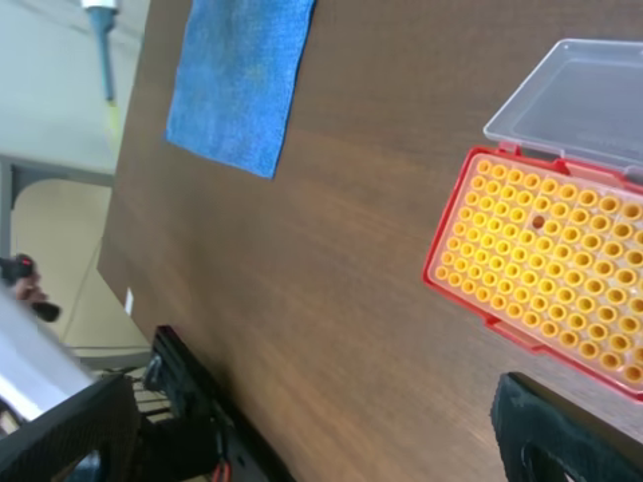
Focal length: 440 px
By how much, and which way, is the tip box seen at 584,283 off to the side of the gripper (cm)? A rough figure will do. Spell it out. Right by twelve centimetres
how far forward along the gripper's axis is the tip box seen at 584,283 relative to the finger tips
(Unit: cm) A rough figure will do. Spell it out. Ten centimetres
